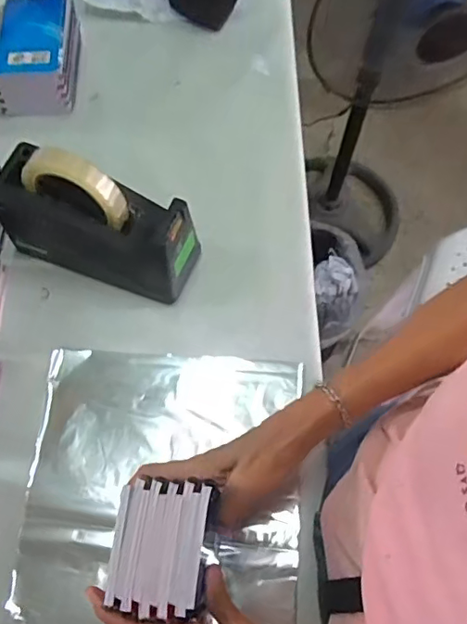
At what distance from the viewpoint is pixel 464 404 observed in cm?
25.3

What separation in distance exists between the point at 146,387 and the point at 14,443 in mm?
142

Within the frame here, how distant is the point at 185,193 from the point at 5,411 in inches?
13.62

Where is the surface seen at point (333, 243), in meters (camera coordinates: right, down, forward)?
(0.196, -0.130, 1.149)

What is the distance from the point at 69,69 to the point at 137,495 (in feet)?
1.73

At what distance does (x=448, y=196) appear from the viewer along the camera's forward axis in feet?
5.37

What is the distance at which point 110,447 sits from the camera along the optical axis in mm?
488

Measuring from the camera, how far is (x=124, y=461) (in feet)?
1.58

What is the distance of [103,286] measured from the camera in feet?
1.87

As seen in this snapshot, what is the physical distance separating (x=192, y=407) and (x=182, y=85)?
0.41 m

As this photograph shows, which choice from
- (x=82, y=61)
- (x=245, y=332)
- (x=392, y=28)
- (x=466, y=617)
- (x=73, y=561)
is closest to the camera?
(x=466, y=617)

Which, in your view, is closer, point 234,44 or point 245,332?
point 245,332

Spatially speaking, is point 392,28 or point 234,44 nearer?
point 234,44

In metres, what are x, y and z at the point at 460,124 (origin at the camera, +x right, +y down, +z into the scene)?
(0.581, -0.471, 1.577)

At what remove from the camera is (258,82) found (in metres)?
0.70

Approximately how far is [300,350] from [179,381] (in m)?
0.13

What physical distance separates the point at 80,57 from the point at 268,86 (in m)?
0.23

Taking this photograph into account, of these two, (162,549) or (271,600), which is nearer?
(162,549)

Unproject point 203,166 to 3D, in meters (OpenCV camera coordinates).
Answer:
(-0.040, -0.172, 0.688)

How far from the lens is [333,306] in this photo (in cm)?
108.8

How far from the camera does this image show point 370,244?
147.7cm

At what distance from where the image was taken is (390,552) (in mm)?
311

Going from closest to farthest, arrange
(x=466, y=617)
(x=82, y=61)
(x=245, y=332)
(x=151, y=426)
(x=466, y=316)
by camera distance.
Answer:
1. (x=466, y=617)
2. (x=466, y=316)
3. (x=151, y=426)
4. (x=245, y=332)
5. (x=82, y=61)
